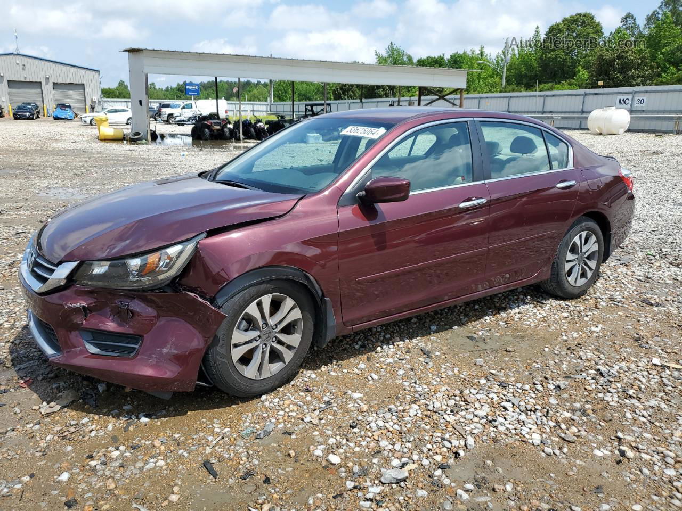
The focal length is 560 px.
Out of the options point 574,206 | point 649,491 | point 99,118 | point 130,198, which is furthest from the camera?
point 99,118

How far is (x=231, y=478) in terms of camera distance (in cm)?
276

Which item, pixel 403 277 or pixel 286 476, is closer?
pixel 286 476

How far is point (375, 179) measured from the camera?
11.8 feet

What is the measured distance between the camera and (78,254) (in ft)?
10.3

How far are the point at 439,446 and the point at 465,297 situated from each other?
1.55 metres

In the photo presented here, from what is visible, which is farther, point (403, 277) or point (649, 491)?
point (403, 277)

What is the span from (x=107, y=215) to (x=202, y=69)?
24.2 meters

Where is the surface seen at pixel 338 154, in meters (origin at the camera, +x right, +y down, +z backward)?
(-0.02, -0.74, -4.08)

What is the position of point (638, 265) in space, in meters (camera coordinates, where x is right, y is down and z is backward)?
(3.33, 0.12, -6.27)

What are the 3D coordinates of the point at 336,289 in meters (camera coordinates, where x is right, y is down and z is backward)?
(-0.03, 0.22, -3.57)

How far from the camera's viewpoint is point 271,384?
11.3 feet

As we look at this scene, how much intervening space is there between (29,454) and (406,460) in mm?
1954

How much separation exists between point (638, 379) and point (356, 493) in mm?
2263

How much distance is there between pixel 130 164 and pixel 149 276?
581 inches

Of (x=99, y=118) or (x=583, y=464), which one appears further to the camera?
(x=99, y=118)

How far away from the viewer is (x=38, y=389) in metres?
3.50

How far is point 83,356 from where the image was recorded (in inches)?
122

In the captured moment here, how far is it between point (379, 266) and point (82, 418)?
2.00m

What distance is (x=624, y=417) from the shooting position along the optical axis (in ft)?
11.0

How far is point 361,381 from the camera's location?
3.72 meters

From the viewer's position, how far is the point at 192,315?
3.05 m

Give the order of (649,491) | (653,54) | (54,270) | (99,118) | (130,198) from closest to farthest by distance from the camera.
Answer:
(649,491) → (54,270) → (130,198) → (99,118) → (653,54)
